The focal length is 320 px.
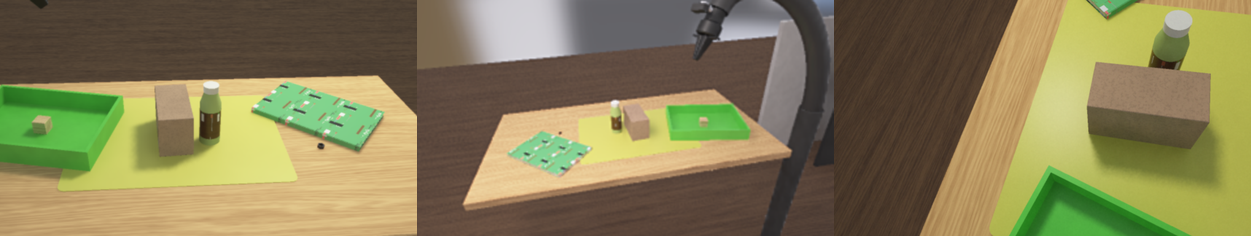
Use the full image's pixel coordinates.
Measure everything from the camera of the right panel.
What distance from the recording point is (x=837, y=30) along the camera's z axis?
6.352 ft

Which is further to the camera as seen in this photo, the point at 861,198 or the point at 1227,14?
the point at 861,198

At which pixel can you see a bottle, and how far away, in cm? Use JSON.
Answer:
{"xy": [1171, 42], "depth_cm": 37.9}

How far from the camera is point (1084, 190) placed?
1.261 feet

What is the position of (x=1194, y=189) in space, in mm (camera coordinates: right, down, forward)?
(192, 90, 399)

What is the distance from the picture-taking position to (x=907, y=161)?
4.815 ft

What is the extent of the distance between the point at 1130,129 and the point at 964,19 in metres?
1.612

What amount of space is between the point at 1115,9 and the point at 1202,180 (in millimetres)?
305

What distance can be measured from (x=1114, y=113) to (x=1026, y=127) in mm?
145

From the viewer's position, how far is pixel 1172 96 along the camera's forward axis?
37.1cm

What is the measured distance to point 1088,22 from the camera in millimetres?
548

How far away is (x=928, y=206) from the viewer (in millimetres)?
1356

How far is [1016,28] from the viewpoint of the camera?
56.9cm

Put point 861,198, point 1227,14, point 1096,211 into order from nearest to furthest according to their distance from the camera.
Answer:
point 1096,211 → point 1227,14 → point 861,198

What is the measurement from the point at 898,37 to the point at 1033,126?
64.73 inches

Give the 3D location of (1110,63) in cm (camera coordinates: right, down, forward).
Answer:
(8.6, -6.8, 40.4)

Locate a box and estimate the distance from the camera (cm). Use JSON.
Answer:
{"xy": [1148, 104], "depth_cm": 37.1}

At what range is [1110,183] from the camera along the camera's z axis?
0.420 metres
